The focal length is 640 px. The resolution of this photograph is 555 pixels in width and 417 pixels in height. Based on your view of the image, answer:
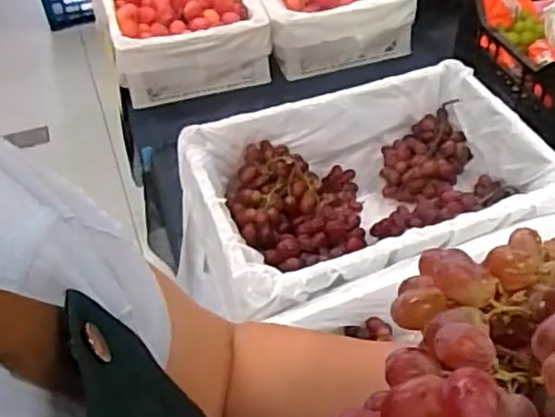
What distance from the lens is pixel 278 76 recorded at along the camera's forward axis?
3.987 ft

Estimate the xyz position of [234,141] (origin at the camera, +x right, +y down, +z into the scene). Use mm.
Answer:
(-57, -90, 888)

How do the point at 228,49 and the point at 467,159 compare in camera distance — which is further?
the point at 228,49

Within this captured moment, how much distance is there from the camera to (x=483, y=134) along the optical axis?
86.4 cm

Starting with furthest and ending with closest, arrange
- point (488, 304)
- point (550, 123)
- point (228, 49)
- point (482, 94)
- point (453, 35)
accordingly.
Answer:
point (453, 35)
point (228, 49)
point (550, 123)
point (482, 94)
point (488, 304)

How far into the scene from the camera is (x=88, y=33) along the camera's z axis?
2746mm

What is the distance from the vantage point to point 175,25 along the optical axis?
3.880 ft

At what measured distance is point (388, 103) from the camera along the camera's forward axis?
3.020 ft

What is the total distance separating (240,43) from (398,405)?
999 mm

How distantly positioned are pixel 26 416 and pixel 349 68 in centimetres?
110.3

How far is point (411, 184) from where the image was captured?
2.876 ft

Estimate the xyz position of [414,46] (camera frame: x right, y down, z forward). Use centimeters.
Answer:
(27.3, -32.3, 127.8)

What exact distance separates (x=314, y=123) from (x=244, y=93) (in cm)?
36.2

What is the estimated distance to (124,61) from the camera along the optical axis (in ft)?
3.70

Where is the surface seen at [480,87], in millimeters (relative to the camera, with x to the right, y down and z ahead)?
(284, -169, 886)

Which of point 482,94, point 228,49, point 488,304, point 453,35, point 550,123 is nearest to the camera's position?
point 488,304

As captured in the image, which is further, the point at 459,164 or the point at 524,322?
the point at 459,164

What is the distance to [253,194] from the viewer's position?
2.767ft

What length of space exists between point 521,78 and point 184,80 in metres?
0.58

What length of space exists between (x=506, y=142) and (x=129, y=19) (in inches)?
28.41

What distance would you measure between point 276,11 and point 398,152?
0.41m

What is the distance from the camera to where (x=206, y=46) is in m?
1.14

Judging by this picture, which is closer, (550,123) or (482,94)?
(482,94)
